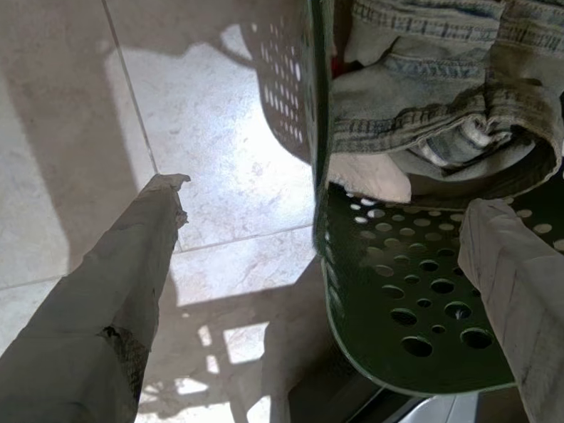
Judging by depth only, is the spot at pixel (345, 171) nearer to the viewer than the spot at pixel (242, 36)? Yes
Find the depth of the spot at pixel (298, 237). 58.4 cm
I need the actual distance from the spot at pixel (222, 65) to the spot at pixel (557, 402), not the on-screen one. 49.0 cm
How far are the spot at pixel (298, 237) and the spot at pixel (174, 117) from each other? 20.7 cm
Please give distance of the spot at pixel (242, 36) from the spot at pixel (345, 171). 20.1 cm
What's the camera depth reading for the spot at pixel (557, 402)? 8.4 cm
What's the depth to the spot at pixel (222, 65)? 51.7 cm
